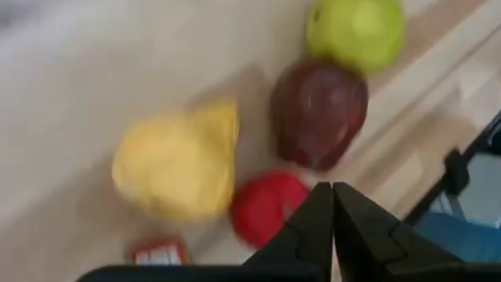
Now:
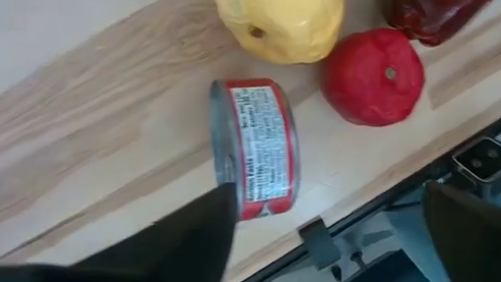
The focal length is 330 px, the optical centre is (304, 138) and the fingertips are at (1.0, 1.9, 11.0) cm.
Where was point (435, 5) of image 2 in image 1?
[316, 144]
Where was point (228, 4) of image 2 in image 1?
[125, 186]
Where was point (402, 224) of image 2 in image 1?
out of view
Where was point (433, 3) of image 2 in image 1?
[314, 143]
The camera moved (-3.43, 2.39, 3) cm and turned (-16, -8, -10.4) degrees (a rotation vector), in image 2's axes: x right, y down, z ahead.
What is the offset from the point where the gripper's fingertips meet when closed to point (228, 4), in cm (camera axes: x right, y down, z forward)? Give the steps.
In image 1: (125, 186)
Lens distortion: small
With the camera's turn undone = (125, 186) rotated by (16, 8, 10.4) degrees = (182, 66)
Disparity in y = 66 - 4 = 62 px
Pixels from centre = 66 - 138 = -72 px
Depth = (focal length * move down - pixels from centre * move ahead) / disparity = (330 * 2.39 - (-72) * 3) / 62 = (788.7 - (-216)) / 62 = 1004.7 / 62 = 16.2 cm
Right of the camera = (x - centre x) * depth / focal length = (228 - 304) * 16.2 / 330 = -3.7 cm
Down from the camera = (y - centre y) * depth / focal length = (4 - 138) * 16.2 / 330 = -6.6 cm
Offset = (right, down, depth) - fingertips = (-3.7, -6.6, 16.2) - (1.0, 1.9, 11.0) = (-4.7, -8.5, 5.2) cm
Would closing now pinch that exact spot? no
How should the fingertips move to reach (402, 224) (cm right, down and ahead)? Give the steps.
In image 1: out of view, so can't triangulate
Depth ~ 33.5 cm
Right of the camera = (x - centre x) * depth / focal length = (402 - 304) * 33.5 / 330 = 9.9 cm
Down from the camera = (y - centre y) * depth / focal length = (224 - 138) * 33.5 / 330 = 8.7 cm
Offset = (right, down, depth) - fingertips = (9.9, 8.7, 33.5) - (1.0, 1.9, 11.0) = (8.9, 6.8, 22.5) cm
Would closing now pinch that exact spot? no
